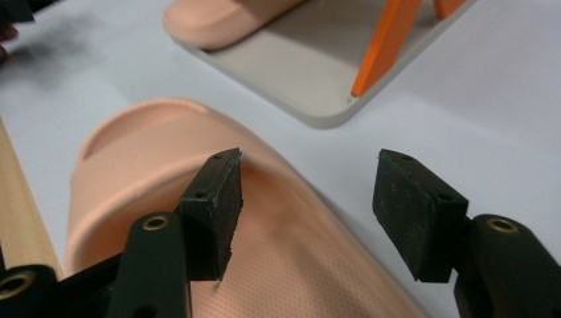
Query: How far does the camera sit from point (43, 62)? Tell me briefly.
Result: Maybe 13.9 in.
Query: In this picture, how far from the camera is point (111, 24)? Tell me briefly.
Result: Close to 14.8 in.
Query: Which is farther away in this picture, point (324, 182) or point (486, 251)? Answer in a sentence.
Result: I'd go with point (324, 182).
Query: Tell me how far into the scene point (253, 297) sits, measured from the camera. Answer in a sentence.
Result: The camera is 5.7 in from point (253, 297).
